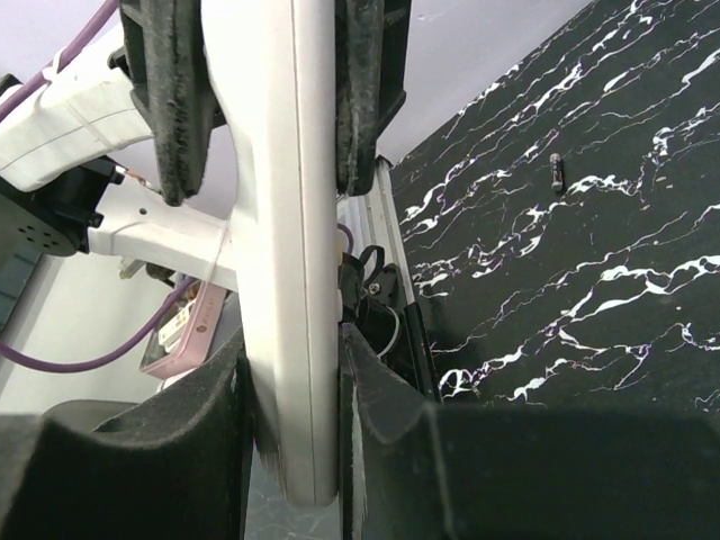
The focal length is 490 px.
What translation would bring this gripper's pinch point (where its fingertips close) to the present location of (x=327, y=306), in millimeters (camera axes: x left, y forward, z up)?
(-13, -51, 12)

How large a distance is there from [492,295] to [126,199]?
0.356 meters

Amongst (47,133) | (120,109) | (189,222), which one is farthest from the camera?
(189,222)

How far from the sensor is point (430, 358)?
0.509 meters

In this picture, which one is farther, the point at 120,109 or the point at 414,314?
the point at 414,314

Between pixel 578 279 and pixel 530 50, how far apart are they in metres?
0.360

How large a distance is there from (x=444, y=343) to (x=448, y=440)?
48.0 centimetres

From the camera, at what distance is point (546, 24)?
631 millimetres

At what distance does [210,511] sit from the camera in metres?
0.073

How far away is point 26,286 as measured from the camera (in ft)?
6.675

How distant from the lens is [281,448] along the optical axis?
11.4 cm

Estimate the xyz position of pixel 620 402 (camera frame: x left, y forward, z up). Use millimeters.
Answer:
(-189, 366, -96)

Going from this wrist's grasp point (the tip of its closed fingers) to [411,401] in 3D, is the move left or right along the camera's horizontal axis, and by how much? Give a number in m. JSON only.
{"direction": "right", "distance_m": 0.028}

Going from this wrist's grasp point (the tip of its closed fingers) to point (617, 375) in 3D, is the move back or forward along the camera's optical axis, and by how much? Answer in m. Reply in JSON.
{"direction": "forward", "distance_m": 0.229}

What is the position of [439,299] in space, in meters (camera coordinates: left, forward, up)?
(-0.086, 0.542, -0.033)

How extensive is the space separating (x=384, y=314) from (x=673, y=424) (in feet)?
1.645

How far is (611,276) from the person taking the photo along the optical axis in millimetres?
418

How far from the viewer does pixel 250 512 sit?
1.900 feet

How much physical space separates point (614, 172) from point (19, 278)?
7.796ft

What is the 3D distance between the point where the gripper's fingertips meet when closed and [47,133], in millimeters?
272

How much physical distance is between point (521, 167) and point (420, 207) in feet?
0.462

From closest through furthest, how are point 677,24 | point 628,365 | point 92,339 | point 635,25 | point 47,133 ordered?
point 47,133 < point 628,365 < point 677,24 < point 635,25 < point 92,339

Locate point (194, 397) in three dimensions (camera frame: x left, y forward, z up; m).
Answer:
(0.030, 0.084, -0.023)

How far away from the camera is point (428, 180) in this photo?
661mm

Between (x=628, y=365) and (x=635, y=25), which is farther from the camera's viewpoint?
(x=635, y=25)

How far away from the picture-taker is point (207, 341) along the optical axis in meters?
0.876

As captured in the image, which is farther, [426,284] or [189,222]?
[426,284]
